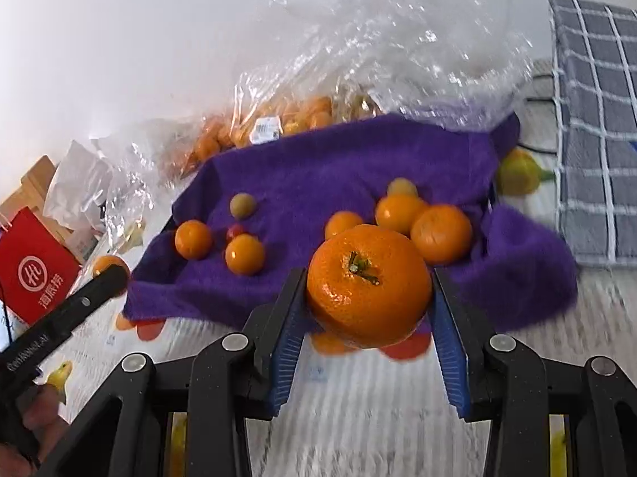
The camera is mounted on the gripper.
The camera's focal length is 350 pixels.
**Is the bigger tangerine at 369,278's width bigger than 1.7 centimeters? True or false?**
true

**Find the depth of the bigger tangerine at 369,278.**
9.9 centimeters

